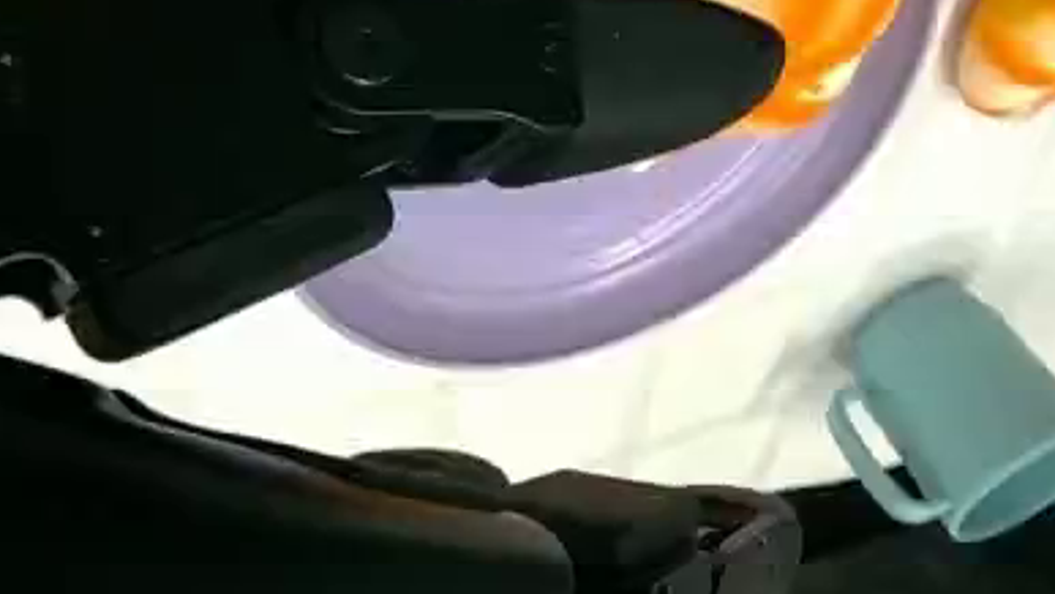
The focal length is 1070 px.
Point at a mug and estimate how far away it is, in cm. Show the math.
Pixel: (985, 426)
Edges: (859, 327), (1037, 511)
Apparent size = √((1037 − 859)² + (511 − 327)²) = 256 px
Physical size ≈ 11.1 cm
Distance from the camera = focal length × physical size / apparent size = 1070 × 11.1 / 256 = 46.4 cm
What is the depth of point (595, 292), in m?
0.354
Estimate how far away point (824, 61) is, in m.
0.264
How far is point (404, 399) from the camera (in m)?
0.382
